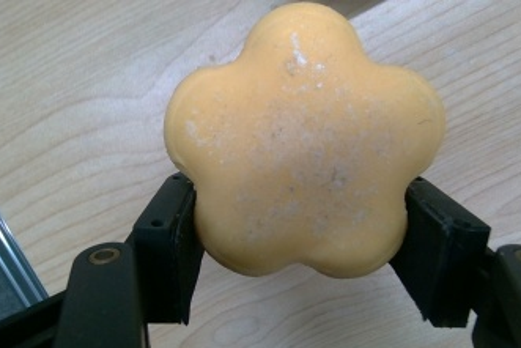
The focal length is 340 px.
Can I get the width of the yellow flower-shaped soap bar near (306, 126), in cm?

6.4 centimeters.

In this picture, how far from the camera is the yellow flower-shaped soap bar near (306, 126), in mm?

75 millimeters.

